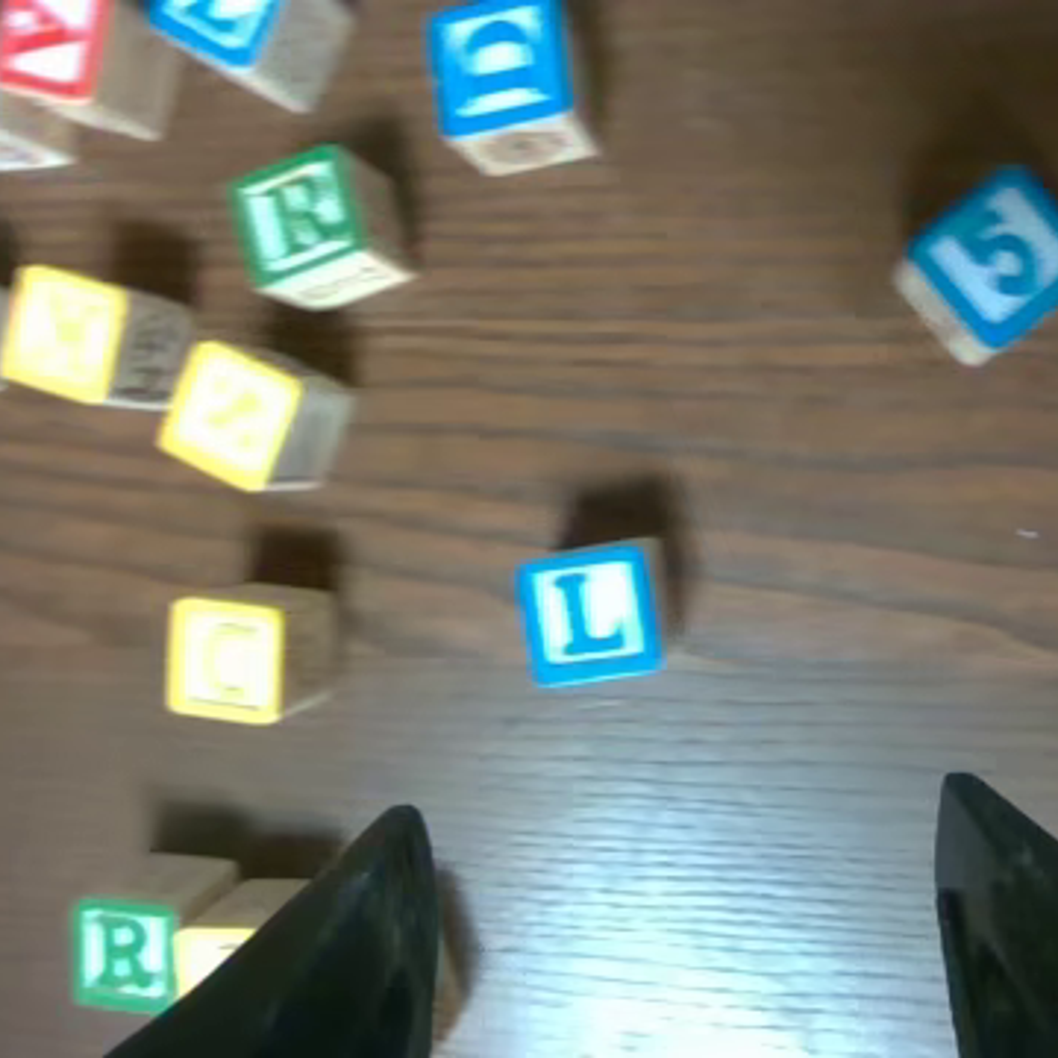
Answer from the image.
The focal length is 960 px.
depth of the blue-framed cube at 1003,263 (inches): 8
